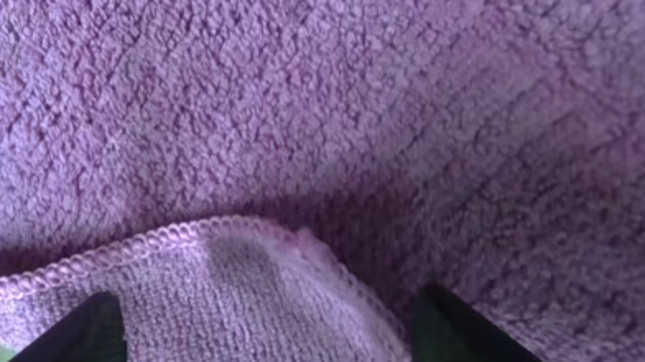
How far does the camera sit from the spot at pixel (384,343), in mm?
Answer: Approximately 115 millimetres.
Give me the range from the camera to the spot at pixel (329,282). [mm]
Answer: Estimated at 113 millimetres.
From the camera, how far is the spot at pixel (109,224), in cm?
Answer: The camera is 12.2 centimetres from the spot at pixel (109,224).
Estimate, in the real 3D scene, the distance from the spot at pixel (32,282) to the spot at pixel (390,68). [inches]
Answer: Close to 3.8 inches.
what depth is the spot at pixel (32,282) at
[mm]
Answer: 122 millimetres.
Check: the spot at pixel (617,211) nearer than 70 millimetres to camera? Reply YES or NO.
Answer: NO
